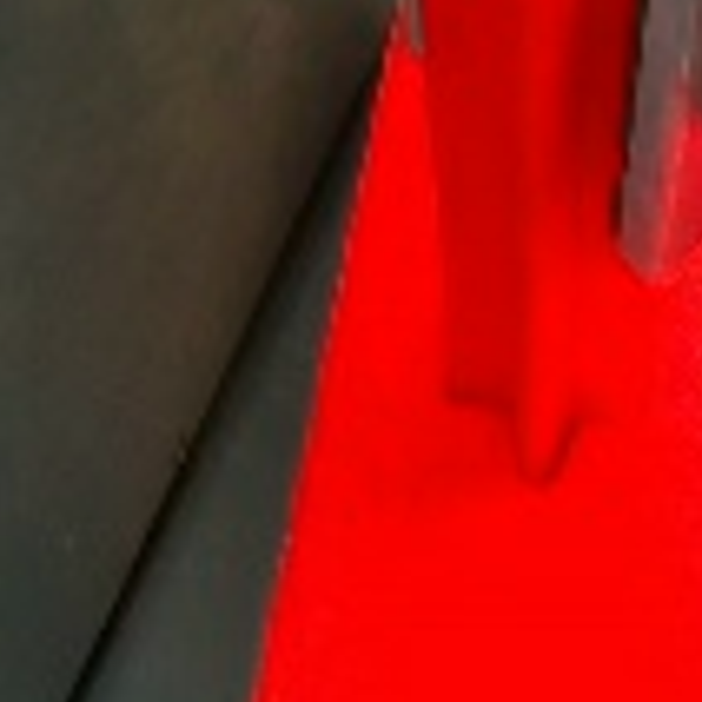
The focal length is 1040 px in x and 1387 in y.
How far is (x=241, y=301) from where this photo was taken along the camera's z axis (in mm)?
257

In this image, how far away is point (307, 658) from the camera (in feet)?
0.57

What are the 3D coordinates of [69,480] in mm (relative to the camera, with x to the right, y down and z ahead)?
(-59, 20, 230)

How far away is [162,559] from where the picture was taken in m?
0.24

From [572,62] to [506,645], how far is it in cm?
7.8

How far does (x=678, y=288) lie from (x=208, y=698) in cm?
11.7

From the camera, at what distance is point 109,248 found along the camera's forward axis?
0.24 meters

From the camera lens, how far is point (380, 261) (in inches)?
8.01

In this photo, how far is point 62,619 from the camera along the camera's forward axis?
0.744ft

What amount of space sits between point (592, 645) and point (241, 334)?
0.12 m

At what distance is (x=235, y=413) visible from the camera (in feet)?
0.83

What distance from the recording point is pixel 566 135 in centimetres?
12.7

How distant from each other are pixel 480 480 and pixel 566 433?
0.65 inches

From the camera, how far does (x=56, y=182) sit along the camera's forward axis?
0.23m

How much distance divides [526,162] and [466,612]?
6.5cm

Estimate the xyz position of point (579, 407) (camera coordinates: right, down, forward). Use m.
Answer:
(0.039, 0.007, 0.173)

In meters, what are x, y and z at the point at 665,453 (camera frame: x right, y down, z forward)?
(0.055, 0.013, 0.176)

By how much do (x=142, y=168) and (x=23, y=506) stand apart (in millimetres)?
62
